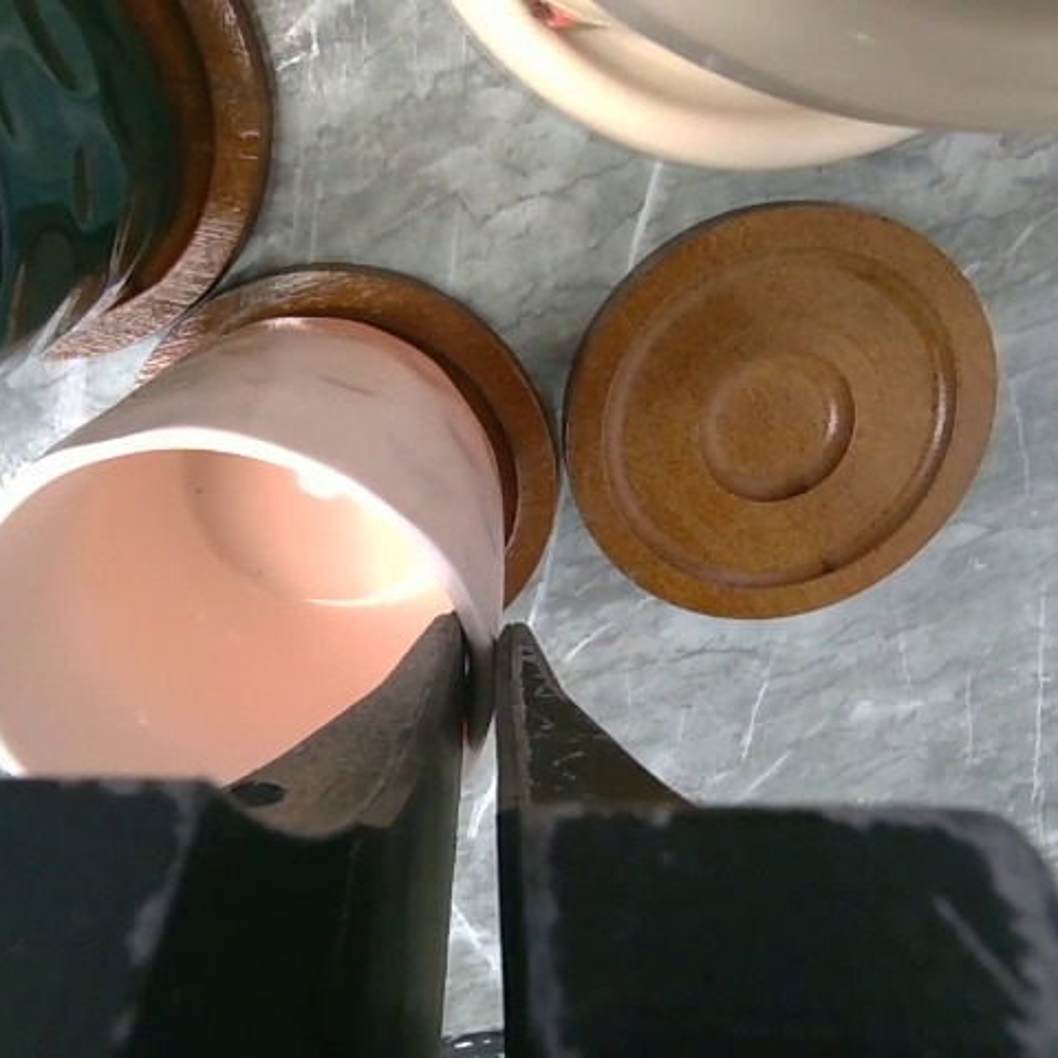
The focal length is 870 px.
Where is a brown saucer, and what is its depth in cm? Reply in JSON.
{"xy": [783, 395], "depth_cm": 21.8}
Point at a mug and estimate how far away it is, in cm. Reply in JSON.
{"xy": [221, 563], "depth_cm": 20.3}
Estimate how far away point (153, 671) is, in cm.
17.5
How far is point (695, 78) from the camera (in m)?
0.18
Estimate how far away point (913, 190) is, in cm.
20.2
